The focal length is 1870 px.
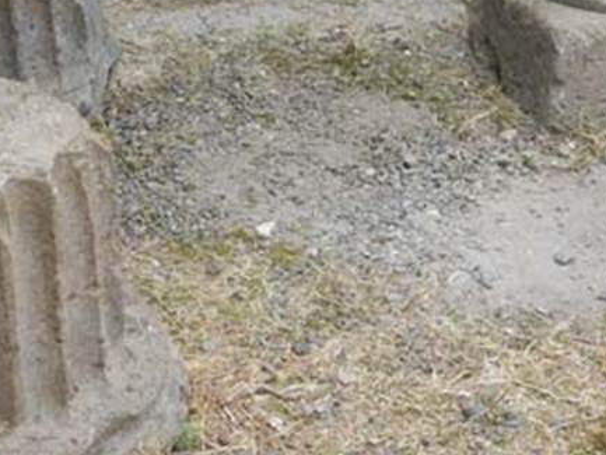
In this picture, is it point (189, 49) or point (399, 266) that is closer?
point (399, 266)

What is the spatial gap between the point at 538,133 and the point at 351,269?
69 centimetres

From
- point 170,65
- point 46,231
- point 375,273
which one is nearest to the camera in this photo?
point 46,231

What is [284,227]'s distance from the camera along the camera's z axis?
3579mm

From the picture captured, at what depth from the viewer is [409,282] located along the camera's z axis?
134 inches

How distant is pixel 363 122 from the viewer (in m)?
3.98

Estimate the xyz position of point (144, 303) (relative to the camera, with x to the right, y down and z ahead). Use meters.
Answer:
(-0.26, 0.13, 3.14)

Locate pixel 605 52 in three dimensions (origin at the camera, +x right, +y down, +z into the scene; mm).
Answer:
(617, -358, 3853)

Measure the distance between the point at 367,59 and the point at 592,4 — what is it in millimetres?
571

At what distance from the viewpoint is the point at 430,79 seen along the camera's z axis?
417cm

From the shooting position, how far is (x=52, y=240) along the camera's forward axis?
105 inches

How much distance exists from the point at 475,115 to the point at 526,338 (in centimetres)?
88

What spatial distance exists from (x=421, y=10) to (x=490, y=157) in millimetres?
759

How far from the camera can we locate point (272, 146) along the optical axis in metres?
3.88

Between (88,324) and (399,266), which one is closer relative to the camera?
(88,324)

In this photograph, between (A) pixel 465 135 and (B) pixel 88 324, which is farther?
(A) pixel 465 135

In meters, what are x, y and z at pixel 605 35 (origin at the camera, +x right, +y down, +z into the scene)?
(0.61, -0.39, 3.84)

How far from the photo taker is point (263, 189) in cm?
372

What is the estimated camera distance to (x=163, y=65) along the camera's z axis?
4230 millimetres

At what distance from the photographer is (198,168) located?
3.79m

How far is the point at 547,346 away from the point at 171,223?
31.1 inches

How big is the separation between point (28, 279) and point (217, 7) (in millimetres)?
1989

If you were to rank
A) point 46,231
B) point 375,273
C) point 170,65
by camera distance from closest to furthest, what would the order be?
point 46,231, point 375,273, point 170,65
